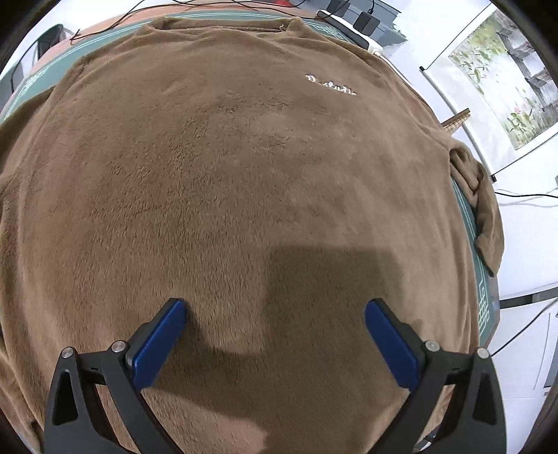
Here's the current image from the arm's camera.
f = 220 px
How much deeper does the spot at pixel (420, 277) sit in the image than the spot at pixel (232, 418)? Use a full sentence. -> The extra depth of the spot at pixel (420, 277) over the spot at pixel (232, 418) is 65 mm.
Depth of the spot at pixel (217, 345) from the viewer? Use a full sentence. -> From where the picture was taken, the spot at pixel (217, 345) is about 105 mm away.
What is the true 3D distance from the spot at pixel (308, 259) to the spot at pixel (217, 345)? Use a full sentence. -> The real-world distance between the spot at pixel (308, 259) and the spot at pixel (217, 345) is approximately 75 mm.
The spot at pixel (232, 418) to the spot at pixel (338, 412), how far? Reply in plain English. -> Straight-line distance, the spot at pixel (232, 418) to the spot at pixel (338, 412): 74 mm.
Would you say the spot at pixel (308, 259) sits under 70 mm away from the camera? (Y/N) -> N
